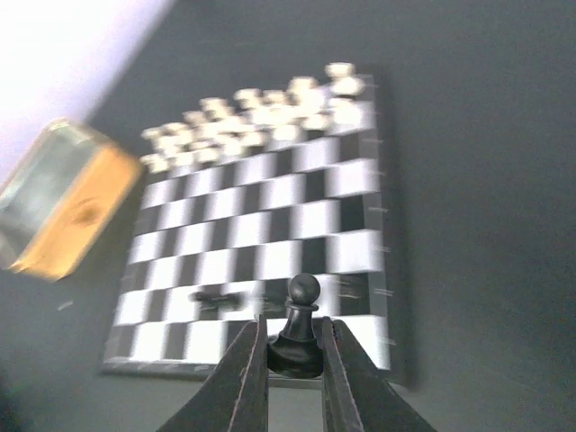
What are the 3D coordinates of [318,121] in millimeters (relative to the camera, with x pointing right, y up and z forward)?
(31, 88, 324)

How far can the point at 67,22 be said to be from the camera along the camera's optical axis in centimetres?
60.8

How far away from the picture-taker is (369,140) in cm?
29.5

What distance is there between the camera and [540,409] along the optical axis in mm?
189

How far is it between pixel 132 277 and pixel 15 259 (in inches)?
7.44

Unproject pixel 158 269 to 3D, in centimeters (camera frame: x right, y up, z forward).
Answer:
(-12.3, -5.2, 34.6)

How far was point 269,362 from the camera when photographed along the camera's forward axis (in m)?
0.093

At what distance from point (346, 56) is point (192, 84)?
0.745 feet

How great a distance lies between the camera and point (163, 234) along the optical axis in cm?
36.4

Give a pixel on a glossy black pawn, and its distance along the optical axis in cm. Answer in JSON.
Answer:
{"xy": [303, 310], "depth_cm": 9.6}

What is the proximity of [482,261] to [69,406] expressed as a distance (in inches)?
15.63

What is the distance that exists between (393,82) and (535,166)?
0.475ft

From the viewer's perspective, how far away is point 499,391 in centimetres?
20.0

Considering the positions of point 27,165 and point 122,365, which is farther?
point 27,165

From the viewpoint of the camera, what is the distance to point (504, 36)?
11.57 inches

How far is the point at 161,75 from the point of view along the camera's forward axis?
1.785ft

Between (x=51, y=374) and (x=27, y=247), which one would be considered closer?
(x=51, y=374)

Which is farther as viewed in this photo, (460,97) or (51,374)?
(51,374)
